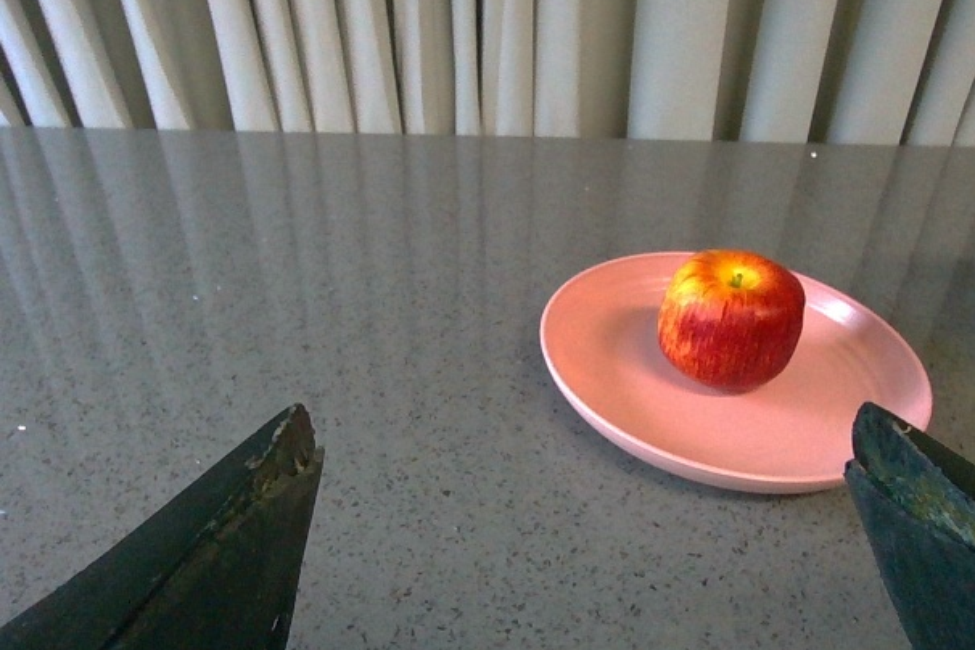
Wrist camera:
**In the camera frame, which vertical direction should the end effector take to reach the wide pink plate at (777, 438): down or up?
(A) down
(B) up**
(A) down

**To drag the wide pink plate at (777, 438) across to the apple at (731, 316), does it go up or down in the image?
(A) down
(B) up**
(B) up

**If you had to move the apple at (731, 316) by hand to line it up with the gripper, which sideways direction in the image would you move it?
(A) right
(B) left**
(B) left

